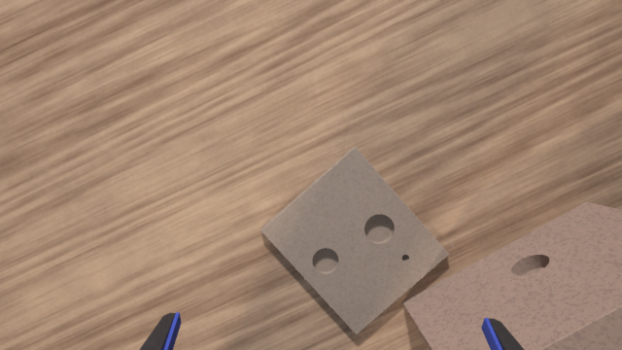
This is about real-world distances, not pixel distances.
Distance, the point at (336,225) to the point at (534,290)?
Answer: 150 millimeters
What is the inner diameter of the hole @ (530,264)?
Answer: 28 millimeters
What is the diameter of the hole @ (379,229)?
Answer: 25 millimeters
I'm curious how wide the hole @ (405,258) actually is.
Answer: 6 millimeters
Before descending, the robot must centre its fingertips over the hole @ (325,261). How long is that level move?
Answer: 55 millimeters
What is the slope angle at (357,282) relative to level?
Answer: 0°
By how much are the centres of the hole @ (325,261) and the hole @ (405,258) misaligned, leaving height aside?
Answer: 67 millimeters
